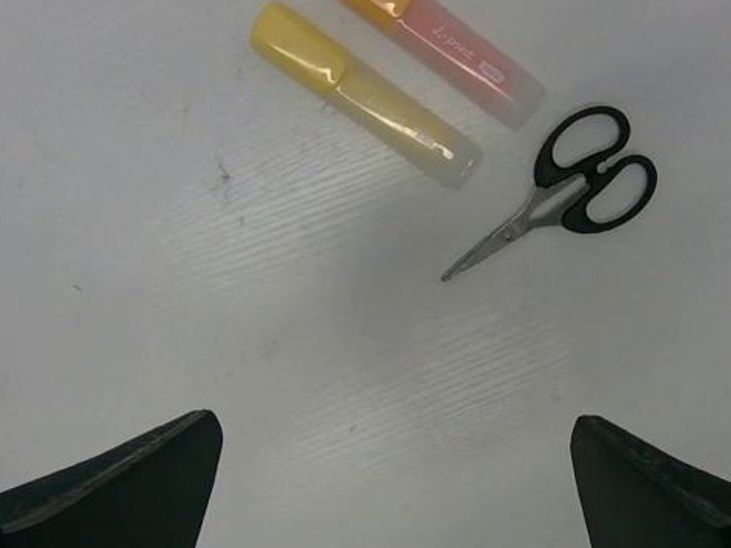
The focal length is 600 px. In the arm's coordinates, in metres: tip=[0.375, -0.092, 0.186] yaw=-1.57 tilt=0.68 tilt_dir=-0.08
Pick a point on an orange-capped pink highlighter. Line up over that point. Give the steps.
Orange-capped pink highlighter: at (395, 5)
Spot straight below the gripper: (387, 321)
Gap right in the picture ≈ 0.004 m
Gap up in the picture ≈ 0.145 m
Picture right, in the arm's axes = (cos(yaw), sin(yaw)) = (cos(-1.57), sin(-1.57)) = (0.001, -1.000)
Picture up, in the arm's axes = (-sin(yaw), cos(yaw)) = (1.000, 0.001)
Move = gap right × picture right + gap up × picture up = 0.004 × (0.001, -1.000) + 0.145 × (1.000, 0.001) = (0.145, -0.004) m
Target = tip + move = (0.375, -0.092) + (0.145, -0.004) = (0.520, -0.096) m
Distance to move = √(0.145² + (-0.004)²) = 0.145 m
Lined up before the move (within 0.02 m)? 0.145 ≥ 0.02, so no
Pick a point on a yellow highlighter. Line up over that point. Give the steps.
Yellow highlighter: at (286, 39)
Spot straight below the gripper: (387, 321)
Gap right in the picture ≈ -0.044 m
Gap up in the picture ≈ 0.130 m
Picture right, in the arm's axes = (cos(yaw), sin(yaw)) = (cos(-1.57), sin(-1.57)) = (0.001, -1.000)
Picture up, in the arm's axes = (-sin(yaw), cos(yaw)) = (1.000, 0.001)
Move = gap right × picture right + gap up × picture up = -0.044 × (0.001, -1.000) + 0.130 × (1.000, 0.001) = (0.130, 0.044) m
Target = tip + move = (0.375, -0.092) + (0.130, 0.044) = (0.505, -0.048) m
Distance to move = √(0.130² + 0.044²) = 0.137 m
Lined up before the move (within 0.02 m)? 0.137 ≥ 0.02, so no
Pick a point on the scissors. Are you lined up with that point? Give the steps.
Scissors: at (552, 177)
Spot straight below the gripper: (387, 321)
Gap right in the picture ≈ 0.081 m
Gap up in the picture ≈ 0.073 m
Picture right, in the arm's axes = (cos(yaw), sin(yaw)) = (cos(-1.57), sin(-1.57)) = (0.001, -1.000)
Picture up, in the arm's axes = (-sin(yaw), cos(yaw)) = (1.000, 0.001)
Move = gap right × picture right + gap up × picture up = 0.081 × (0.001, -1.000) + 0.073 × (1.000, 0.001) = (0.073, -0.081) m
Target = tip + move = (0.375, -0.092) + (0.073, -0.081) = (0.448, -0.173) m
Distance to move = √(0.073² + (-0.081)²) = 0.109 m
Lined up (within 0.02 m)? 0.109 ≥ 0.02, so no
